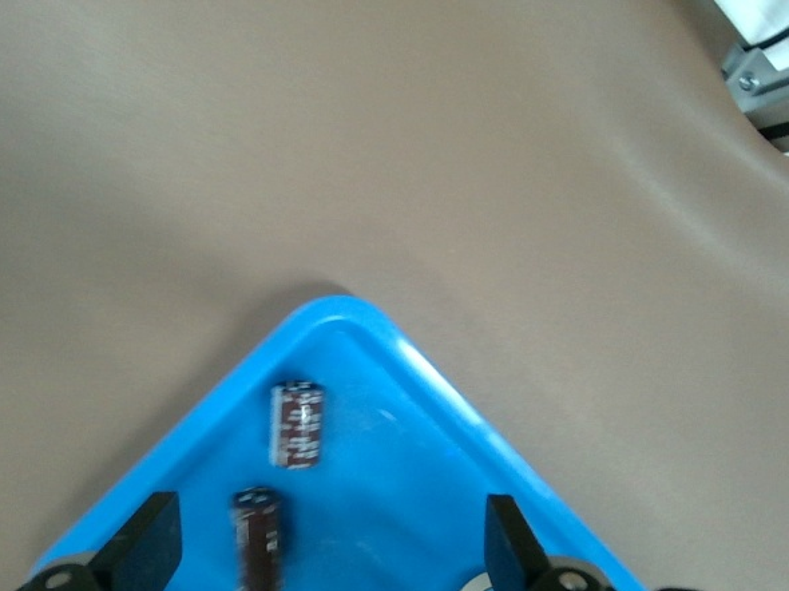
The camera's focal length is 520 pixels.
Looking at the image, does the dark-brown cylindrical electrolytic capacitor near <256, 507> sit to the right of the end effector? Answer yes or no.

no

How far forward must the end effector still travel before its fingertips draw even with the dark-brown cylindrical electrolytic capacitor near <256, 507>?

Still 0.129m.

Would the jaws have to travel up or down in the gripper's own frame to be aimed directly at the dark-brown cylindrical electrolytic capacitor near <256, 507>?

Shift down.

